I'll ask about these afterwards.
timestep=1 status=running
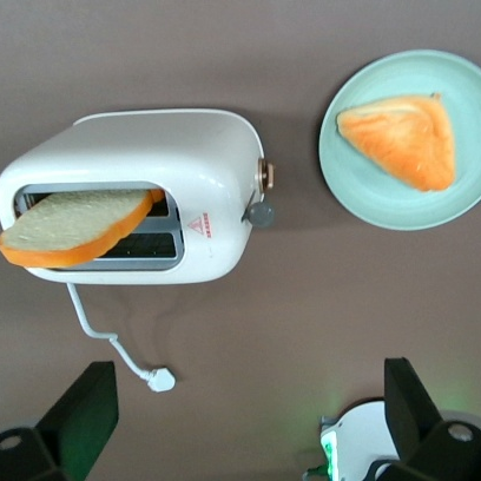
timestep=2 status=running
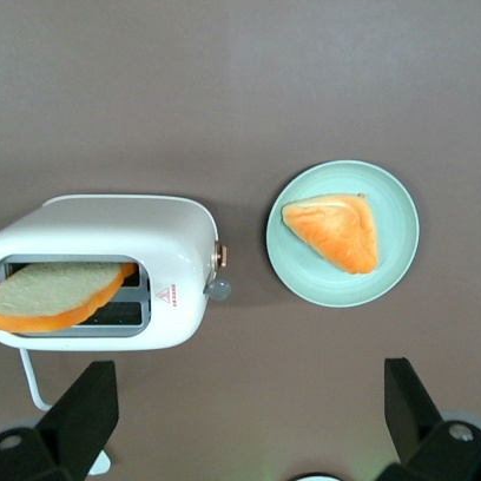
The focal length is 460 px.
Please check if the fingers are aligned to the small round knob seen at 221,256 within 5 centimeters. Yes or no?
No.
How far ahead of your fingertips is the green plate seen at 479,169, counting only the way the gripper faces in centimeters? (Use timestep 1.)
36.1
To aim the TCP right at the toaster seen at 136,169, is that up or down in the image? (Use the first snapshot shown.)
up
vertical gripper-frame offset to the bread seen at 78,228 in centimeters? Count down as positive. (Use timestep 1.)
-0.5
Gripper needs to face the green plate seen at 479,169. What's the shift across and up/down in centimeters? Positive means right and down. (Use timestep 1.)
[22.7, -4.1]
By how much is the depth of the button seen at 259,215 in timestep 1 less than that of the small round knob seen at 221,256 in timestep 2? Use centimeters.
16.9
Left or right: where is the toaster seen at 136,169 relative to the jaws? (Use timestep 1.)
left
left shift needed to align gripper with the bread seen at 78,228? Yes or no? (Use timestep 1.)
Yes.
